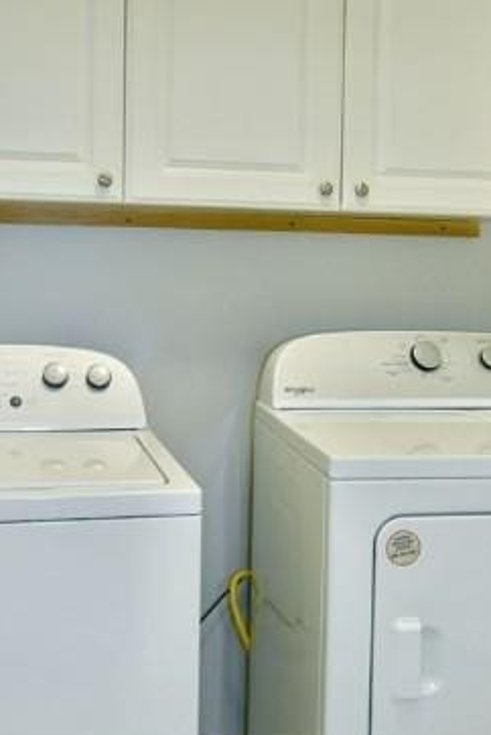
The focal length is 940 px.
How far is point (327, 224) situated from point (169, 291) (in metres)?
0.42

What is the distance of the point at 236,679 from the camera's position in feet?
7.64

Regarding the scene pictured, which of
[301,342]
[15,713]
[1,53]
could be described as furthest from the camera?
[301,342]

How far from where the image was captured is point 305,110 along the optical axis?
1.93 meters

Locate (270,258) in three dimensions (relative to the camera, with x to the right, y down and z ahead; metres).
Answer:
(0.06, -0.26, 2.25)

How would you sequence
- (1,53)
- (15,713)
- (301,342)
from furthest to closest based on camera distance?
(301,342)
(1,53)
(15,713)

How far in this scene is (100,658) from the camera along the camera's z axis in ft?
4.58

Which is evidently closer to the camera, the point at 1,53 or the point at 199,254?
the point at 1,53

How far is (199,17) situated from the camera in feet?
6.11

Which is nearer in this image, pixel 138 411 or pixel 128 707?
pixel 128 707

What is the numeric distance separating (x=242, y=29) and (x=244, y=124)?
0.63 ft

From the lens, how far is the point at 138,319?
86.0 inches

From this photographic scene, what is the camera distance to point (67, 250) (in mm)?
2132

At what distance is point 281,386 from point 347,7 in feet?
2.66

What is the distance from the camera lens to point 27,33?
1786mm

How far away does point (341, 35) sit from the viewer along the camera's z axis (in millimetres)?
1936

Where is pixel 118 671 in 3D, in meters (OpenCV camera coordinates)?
(-0.19, 0.45, 1.40)

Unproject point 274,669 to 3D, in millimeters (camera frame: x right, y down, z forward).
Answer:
(60, 620, 1950)

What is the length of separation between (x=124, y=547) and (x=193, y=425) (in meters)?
0.85

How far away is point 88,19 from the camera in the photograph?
5.95 feet

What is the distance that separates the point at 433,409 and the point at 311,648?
68cm

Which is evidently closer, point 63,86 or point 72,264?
point 63,86

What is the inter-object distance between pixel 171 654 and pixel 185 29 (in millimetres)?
1192
